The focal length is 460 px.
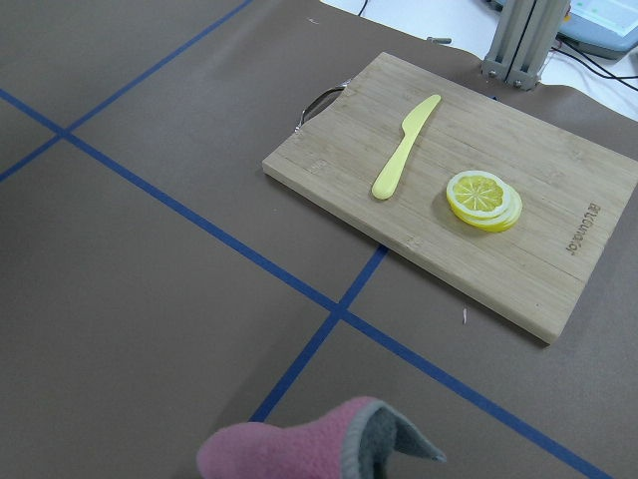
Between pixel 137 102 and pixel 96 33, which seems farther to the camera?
pixel 96 33

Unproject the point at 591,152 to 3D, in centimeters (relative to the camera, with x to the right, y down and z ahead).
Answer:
(29.1, -9.2, 49.3)

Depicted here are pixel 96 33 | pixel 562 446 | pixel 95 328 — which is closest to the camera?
pixel 562 446

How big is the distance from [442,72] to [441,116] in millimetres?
95

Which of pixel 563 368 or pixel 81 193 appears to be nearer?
pixel 563 368

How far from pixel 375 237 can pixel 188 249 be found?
0.183 meters

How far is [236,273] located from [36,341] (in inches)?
7.17

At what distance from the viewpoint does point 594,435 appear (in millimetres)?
350

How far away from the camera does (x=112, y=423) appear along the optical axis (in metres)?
0.363

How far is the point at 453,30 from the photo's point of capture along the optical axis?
0.770 meters

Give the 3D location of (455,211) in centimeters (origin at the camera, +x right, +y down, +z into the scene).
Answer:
(12.7, -2.6, 43.6)

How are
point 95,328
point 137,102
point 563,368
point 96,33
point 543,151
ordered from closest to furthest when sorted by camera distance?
point 563,368
point 95,328
point 543,151
point 137,102
point 96,33

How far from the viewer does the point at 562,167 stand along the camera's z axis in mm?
481

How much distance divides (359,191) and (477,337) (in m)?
0.179

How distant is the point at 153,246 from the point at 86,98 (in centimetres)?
26.0

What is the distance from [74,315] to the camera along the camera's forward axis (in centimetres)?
41.6

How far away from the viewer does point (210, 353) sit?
1.291 feet

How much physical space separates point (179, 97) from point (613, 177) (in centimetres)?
50.2

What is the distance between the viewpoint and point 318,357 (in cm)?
38.9

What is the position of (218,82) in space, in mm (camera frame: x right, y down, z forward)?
(-130, -200, 591)

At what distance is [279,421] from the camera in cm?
36.2

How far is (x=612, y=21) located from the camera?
77.3 cm

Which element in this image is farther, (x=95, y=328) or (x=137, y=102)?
(x=137, y=102)
